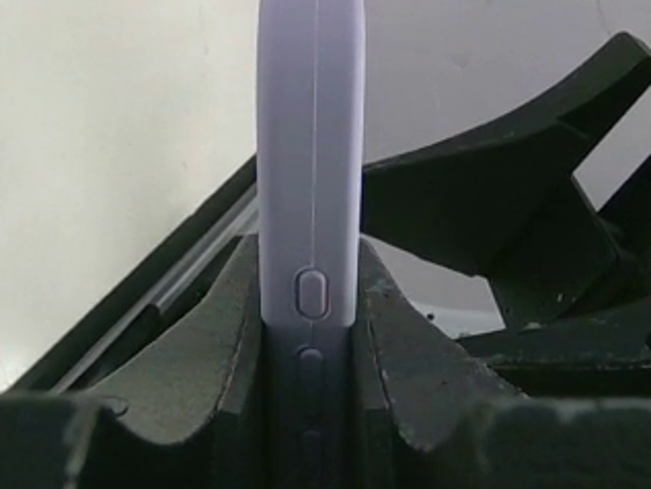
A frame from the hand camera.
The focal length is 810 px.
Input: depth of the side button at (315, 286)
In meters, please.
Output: The camera is 0.100 m from the side button at (315, 286).
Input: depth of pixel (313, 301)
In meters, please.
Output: The camera is 0.100 m from pixel (313, 301).
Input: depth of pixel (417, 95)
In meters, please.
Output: The camera is 0.814 m from pixel (417, 95).
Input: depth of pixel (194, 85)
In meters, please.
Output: The camera is 0.637 m from pixel (194, 85).
